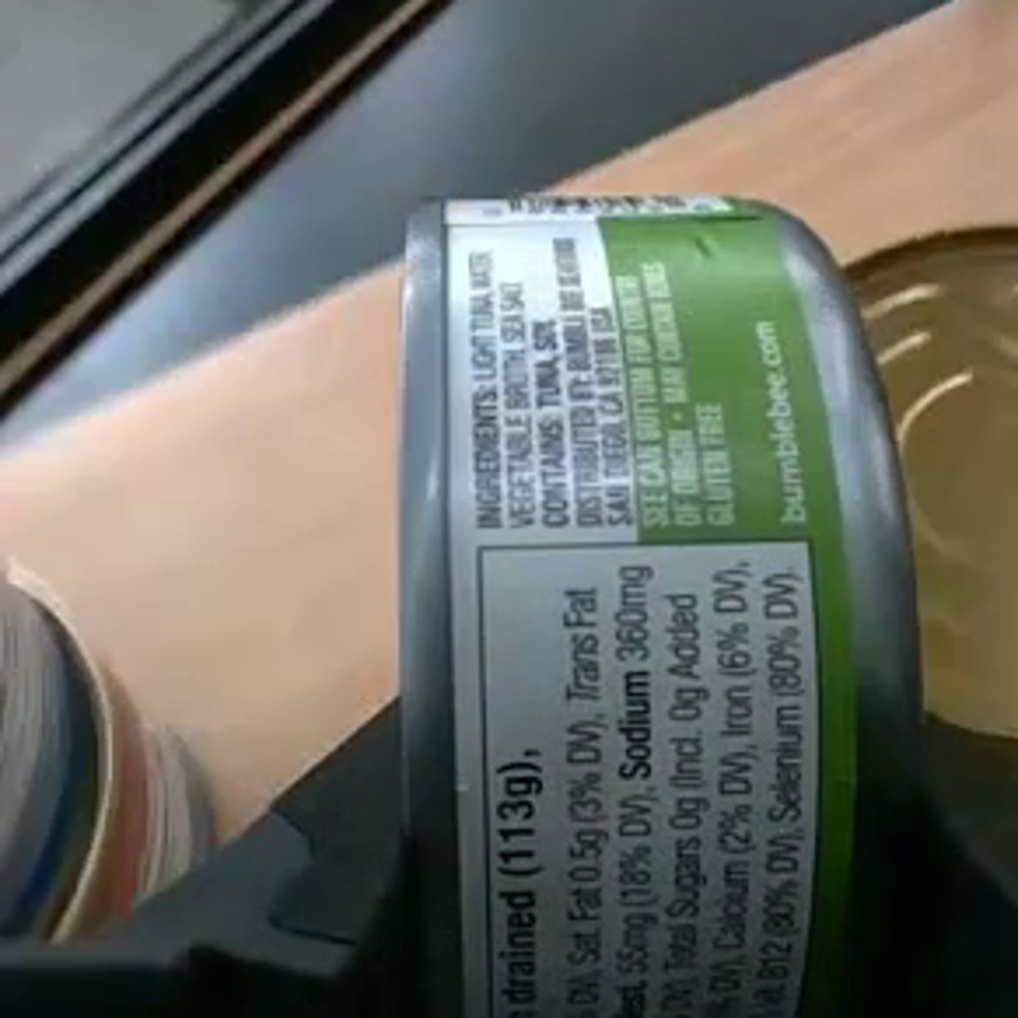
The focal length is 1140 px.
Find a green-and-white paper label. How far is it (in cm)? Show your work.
Pixel: (645, 526)
Edge pixels: (456, 655), (848, 644)
Apparent size = √((848 − 456)² + (655 − 644)²) = 392 px
Physical size ≈ 2.6 cm
Distance from the camera = focal length × physical size ÷ apparent size = 1140 × 2.6 ÷ 392 = 7.6 cm
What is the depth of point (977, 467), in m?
0.157
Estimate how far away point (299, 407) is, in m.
0.233
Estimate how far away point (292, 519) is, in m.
0.217
